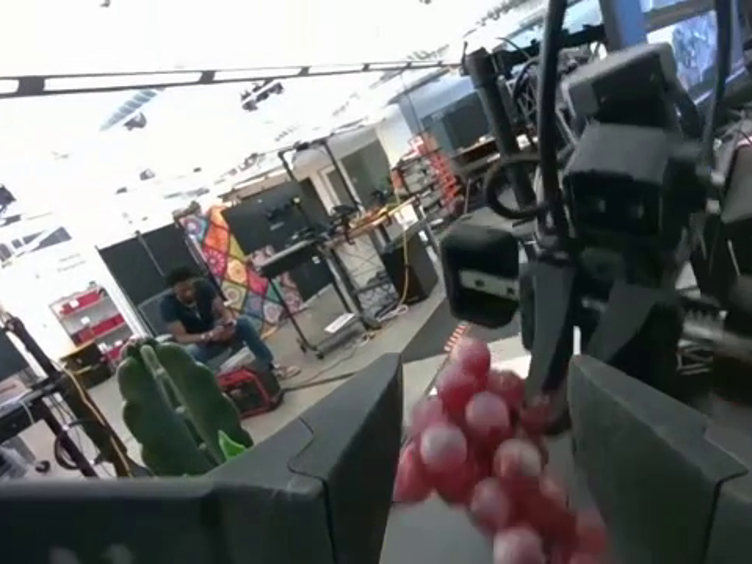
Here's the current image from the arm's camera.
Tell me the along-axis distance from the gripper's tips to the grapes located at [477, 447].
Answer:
about 0.062 meters
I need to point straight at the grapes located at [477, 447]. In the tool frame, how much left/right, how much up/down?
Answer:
right 0.003 meters / down 0.067 meters
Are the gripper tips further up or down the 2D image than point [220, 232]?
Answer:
down
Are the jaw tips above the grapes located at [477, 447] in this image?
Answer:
yes
